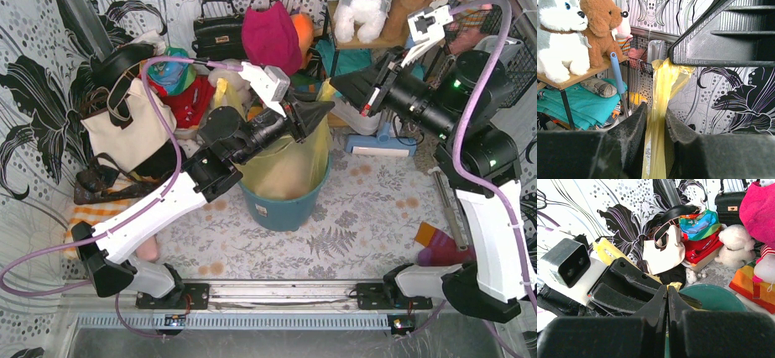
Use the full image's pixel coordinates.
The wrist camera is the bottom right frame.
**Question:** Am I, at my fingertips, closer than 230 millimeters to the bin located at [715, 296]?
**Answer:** no

